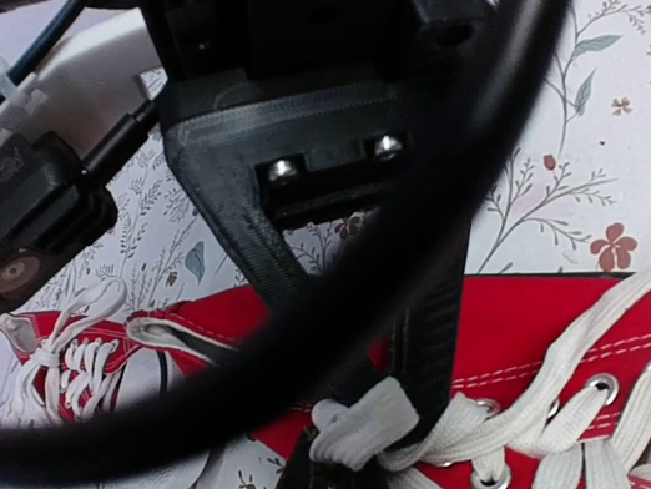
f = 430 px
1. Estimate how far from the lens the spot at pixel [617, 343] is. [metres] Return JSON.
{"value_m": 0.089}
2. Find the distance between the spot at pixel [271, 261] and the camera. [metres] Return JSON.
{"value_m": 0.080}
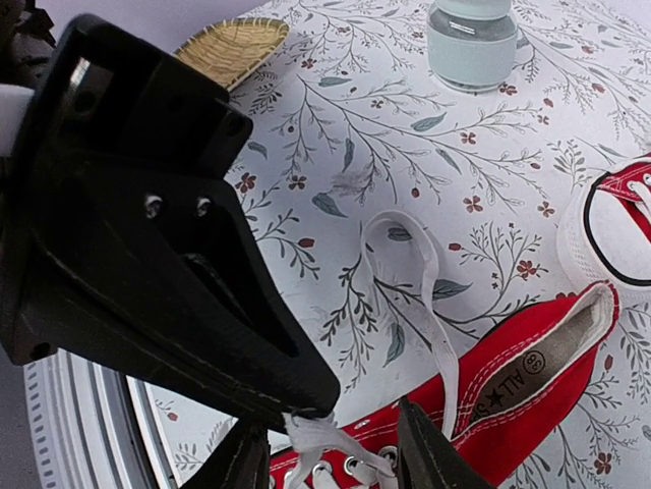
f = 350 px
3. Estimate how far from the lens the spot at pixel [292, 48] is. [metres] Return JSON.
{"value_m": 0.365}
4. Find the distance between the spot at pixel [340, 458] and the camera. [metres] Return JSON.
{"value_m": 0.126}
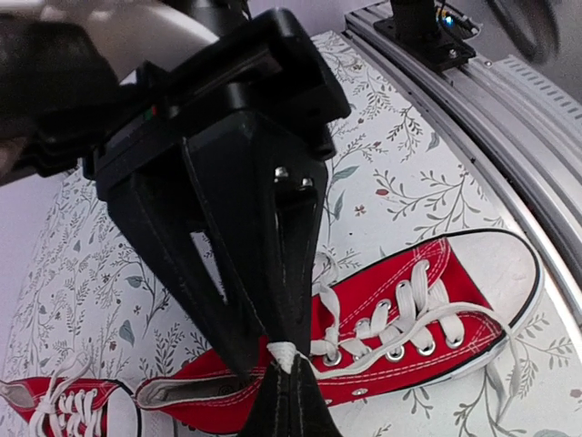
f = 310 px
5. Estimate how far from the lens the spot at pixel [402, 218] is. [metres] Return JSON.
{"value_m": 0.233}
6. Find the distance between the spot at pixel [510, 134] and the camera. [metres] Return JSON.
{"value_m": 0.234}
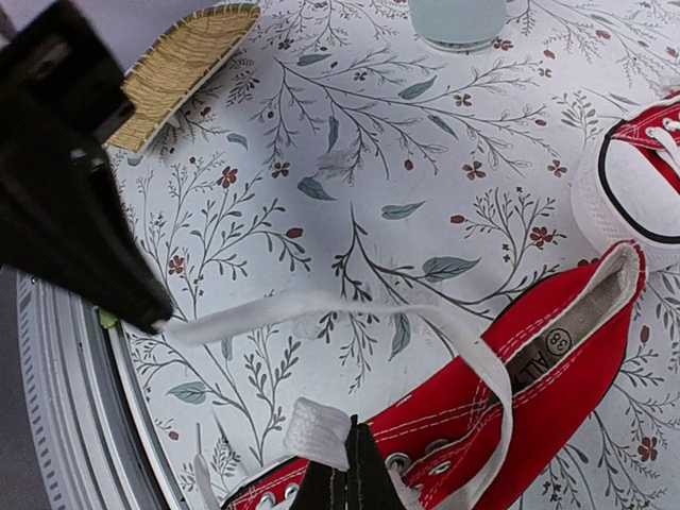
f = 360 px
7. Estimate how far from the lens the spot at pixel [214, 457] is. [metres] Return JSON.
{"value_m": 0.185}
8. Find the distance between the spot at pixel [363, 75] and the camera. [metres] Return JSON.
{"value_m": 0.269}
